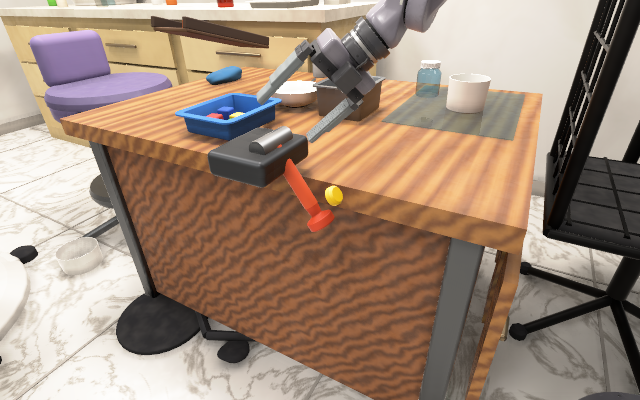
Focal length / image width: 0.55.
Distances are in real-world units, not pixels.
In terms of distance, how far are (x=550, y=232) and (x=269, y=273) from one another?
2.514 ft

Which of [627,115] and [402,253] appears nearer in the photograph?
[402,253]

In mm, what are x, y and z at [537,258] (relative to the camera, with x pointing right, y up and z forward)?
(988, -266, 1638)

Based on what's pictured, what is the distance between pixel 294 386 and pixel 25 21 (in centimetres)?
309.8

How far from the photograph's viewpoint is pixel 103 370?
1206mm

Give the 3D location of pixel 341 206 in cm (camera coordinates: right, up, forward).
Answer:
(4.2, -1.3, 70.9)

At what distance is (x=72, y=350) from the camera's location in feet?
4.188

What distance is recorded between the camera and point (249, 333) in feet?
4.042

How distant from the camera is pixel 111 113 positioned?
113.2 centimetres

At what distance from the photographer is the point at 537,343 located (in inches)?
49.38

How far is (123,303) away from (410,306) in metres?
1.209

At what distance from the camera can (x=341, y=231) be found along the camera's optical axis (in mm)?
808

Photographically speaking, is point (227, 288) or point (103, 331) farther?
point (103, 331)

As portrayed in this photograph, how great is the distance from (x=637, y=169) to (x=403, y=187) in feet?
3.495

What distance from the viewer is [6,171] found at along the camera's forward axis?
2587 mm

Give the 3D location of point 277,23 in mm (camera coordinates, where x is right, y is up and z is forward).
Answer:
(-191, 792, 1618)

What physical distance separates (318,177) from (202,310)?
872mm

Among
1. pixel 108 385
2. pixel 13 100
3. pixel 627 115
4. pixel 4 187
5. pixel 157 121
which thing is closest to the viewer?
pixel 157 121

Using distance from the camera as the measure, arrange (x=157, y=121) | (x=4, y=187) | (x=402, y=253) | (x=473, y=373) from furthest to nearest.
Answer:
(x=4, y=187)
(x=157, y=121)
(x=473, y=373)
(x=402, y=253)

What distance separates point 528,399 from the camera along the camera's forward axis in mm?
1087

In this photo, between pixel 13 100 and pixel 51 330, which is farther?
pixel 13 100

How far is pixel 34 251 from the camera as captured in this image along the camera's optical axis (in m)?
1.725

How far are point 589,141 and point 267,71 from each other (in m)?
1.261
